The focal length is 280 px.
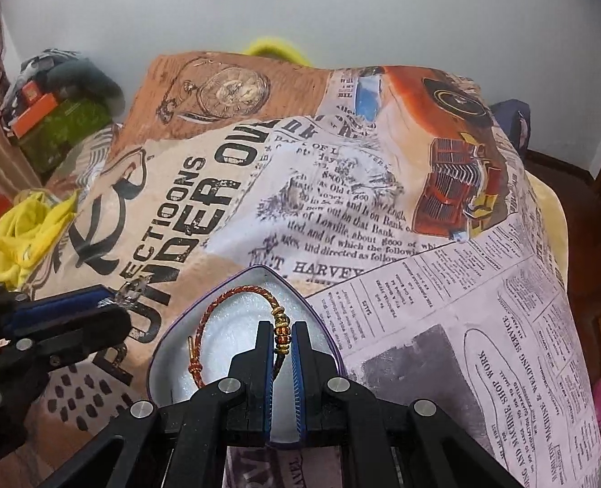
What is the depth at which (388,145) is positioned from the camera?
0.339 metres

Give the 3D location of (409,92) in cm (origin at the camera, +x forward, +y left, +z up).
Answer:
(43.7, -20.6, 28.2)

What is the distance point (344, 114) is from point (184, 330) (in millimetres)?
409

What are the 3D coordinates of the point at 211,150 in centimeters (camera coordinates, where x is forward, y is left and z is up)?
(25.7, 8.6, 9.4)

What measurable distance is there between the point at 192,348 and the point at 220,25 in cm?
135.1

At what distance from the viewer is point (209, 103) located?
0.418 metres

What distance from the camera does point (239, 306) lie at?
0.499 feet

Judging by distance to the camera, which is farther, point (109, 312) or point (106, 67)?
point (106, 67)

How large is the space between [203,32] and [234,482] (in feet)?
4.782

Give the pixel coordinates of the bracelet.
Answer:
(213,320)

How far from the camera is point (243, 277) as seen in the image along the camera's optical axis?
16.4 cm

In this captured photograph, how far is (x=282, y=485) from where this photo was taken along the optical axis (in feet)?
0.324

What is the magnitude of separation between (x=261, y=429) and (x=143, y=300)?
147mm

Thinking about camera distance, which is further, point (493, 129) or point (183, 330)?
point (493, 129)

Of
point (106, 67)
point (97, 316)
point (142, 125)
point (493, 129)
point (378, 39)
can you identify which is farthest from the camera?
point (106, 67)

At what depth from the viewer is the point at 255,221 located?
197mm

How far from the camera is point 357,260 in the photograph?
0.629 feet

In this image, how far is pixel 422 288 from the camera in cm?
16.8
